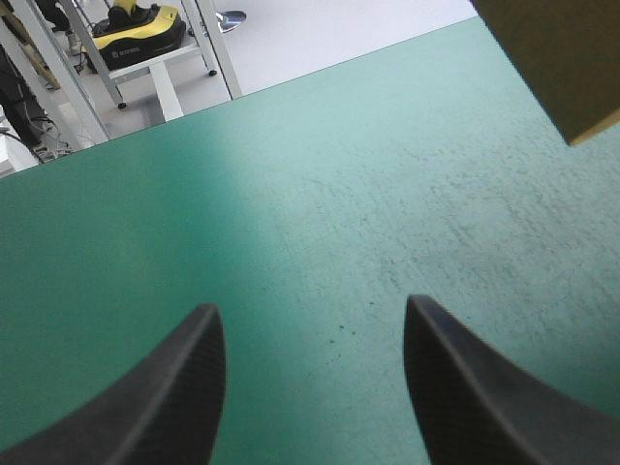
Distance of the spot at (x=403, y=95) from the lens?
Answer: Roughly 578 mm.
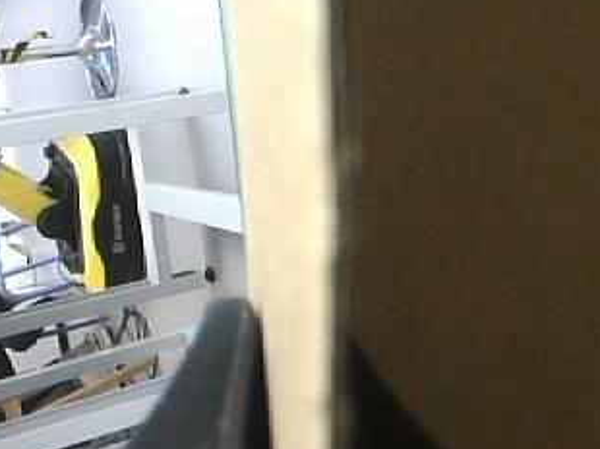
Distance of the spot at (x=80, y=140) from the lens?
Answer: Roughly 3115 mm.
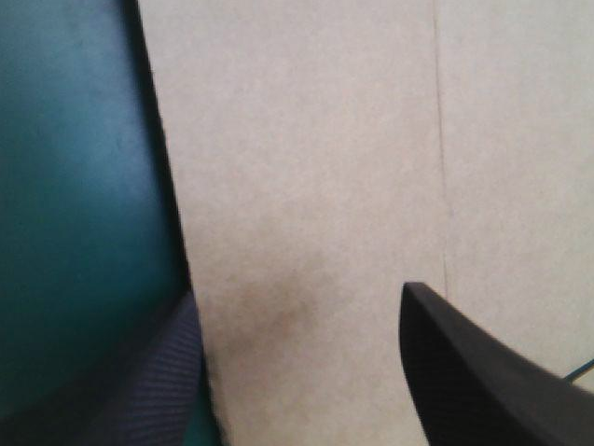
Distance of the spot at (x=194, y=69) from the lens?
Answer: Roughly 131 mm.
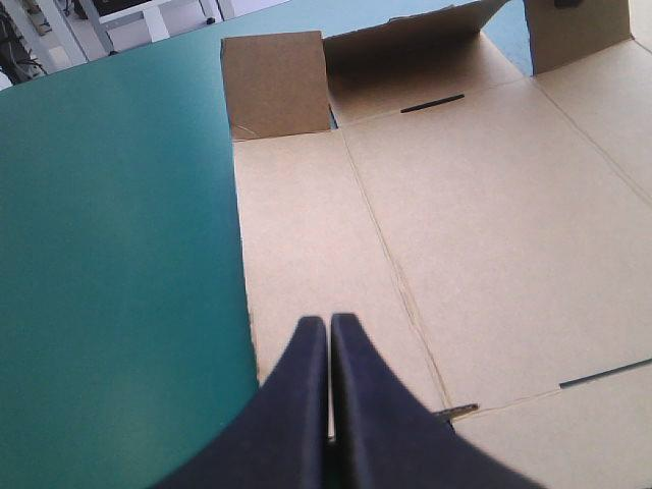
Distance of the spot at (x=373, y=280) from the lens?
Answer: Roughly 331 mm.
